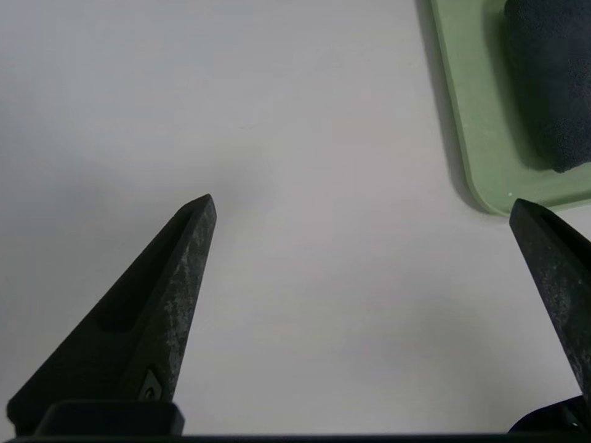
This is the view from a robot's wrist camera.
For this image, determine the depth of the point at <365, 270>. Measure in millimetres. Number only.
265
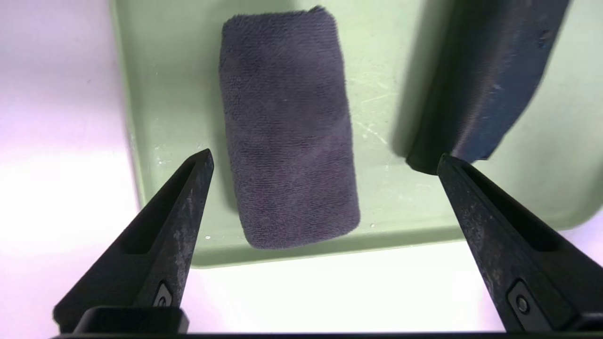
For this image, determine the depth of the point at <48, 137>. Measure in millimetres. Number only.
167
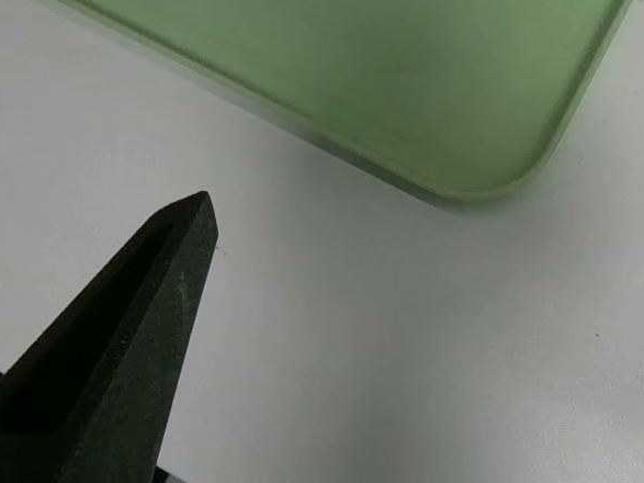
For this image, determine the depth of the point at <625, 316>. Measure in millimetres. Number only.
258
